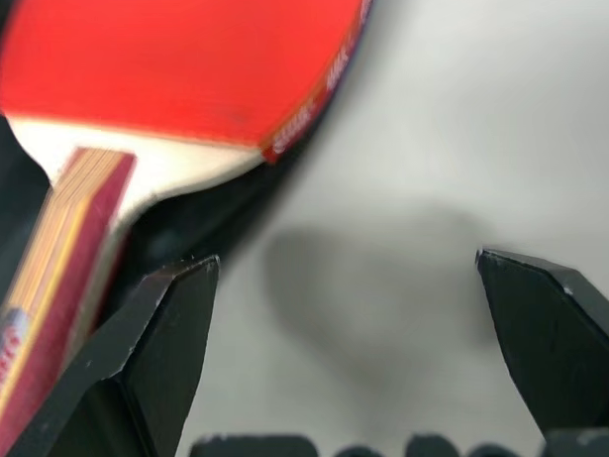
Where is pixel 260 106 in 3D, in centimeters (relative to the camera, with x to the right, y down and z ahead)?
(-1.2, -3.4, 11.0)

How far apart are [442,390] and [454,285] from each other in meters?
0.027

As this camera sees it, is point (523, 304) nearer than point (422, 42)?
Yes

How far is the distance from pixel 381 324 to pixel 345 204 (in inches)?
1.44

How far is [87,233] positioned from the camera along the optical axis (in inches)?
4.18

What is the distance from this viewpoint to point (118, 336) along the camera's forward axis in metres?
0.062

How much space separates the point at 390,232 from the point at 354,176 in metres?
0.021

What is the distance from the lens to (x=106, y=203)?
0.358ft

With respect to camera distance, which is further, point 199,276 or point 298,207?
point 298,207

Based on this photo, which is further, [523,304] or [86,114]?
[86,114]

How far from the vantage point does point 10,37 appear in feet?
0.449

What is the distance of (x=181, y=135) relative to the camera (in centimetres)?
11.3

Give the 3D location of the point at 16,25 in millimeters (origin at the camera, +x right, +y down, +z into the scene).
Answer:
(-103, -73, 137)

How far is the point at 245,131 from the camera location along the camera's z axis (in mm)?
109

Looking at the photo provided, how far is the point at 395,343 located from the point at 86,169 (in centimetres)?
10.2

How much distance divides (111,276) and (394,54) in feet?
0.367

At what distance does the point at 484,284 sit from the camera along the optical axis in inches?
3.99

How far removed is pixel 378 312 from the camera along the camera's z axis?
0.362ft

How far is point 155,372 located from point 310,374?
0.177ft

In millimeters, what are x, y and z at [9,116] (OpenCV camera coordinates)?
(-101, -38, 130)

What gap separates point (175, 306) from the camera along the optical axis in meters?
0.073
